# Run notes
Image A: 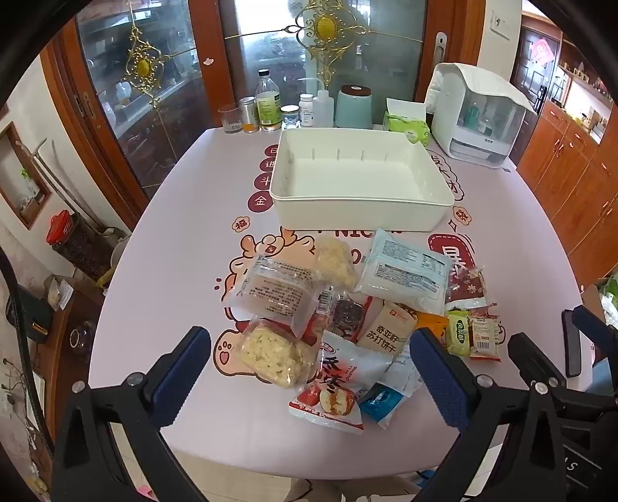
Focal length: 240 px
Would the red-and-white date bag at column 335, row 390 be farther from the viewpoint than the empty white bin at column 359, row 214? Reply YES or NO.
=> NO
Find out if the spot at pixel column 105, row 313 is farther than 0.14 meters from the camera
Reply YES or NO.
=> YES
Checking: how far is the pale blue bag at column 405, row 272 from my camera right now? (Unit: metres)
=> about 0.336 meters
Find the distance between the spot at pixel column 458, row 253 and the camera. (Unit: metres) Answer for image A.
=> about 0.386 meters
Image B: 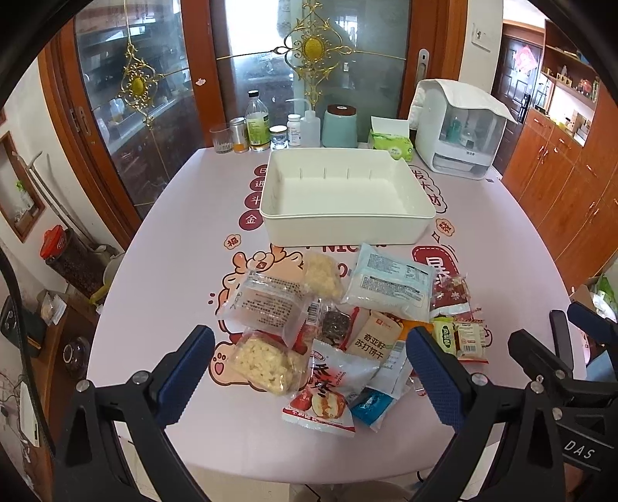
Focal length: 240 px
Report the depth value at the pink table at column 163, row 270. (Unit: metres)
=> about 0.415 meters
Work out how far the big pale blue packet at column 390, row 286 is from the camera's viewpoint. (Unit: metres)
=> about 0.356 meters
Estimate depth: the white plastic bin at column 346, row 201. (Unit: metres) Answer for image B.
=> about 0.525 meters
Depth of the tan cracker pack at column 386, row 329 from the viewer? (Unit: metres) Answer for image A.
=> about 0.308 meters
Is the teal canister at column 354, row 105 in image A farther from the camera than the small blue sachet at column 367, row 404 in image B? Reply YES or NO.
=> YES
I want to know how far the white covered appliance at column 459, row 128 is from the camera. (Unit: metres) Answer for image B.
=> about 0.501 meters
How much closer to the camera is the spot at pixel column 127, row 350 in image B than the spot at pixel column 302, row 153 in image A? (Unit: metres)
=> 0.214 meters
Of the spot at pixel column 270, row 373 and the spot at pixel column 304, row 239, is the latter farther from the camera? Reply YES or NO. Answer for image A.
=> YES
